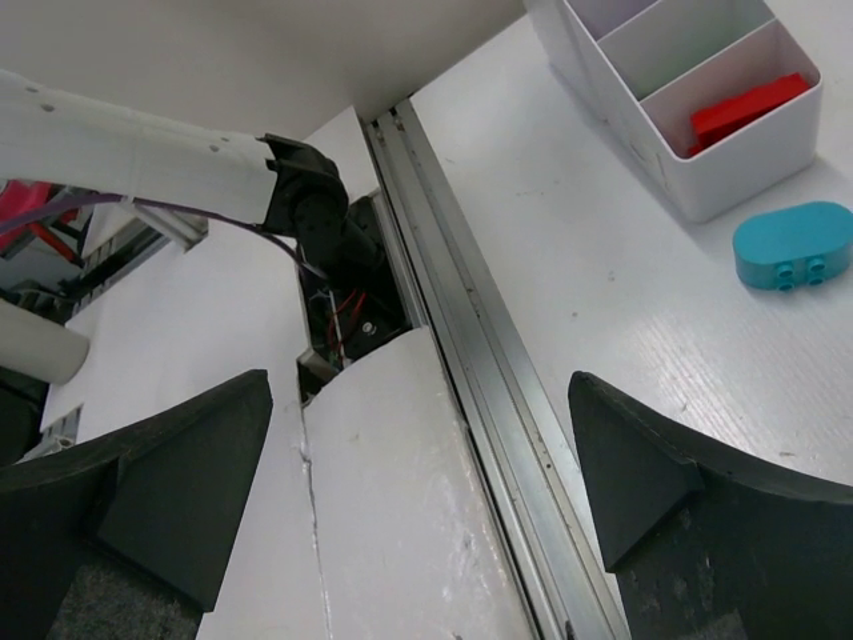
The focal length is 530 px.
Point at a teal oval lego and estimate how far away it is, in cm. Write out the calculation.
Position in the image: (792, 247)
Opposite edges: (789, 208), (801, 284)
Size in pixels = √((801 − 789)² + (284 − 208)²) = 77 px
Actual size ≈ 4.7 cm
Depth = focal length × actual size / size in pixels = 530 × 4.7 / 77 = 32.4 cm
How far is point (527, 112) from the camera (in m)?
0.534
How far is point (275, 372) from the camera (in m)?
0.540
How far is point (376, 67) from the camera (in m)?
0.678
